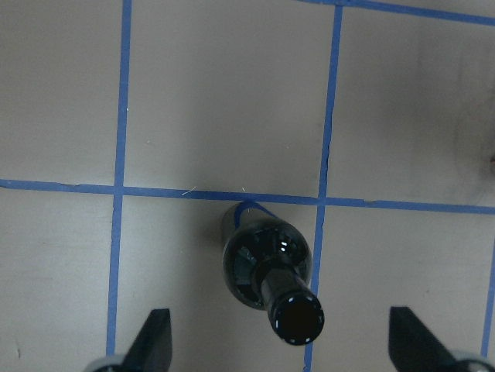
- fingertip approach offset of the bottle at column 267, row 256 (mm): 93
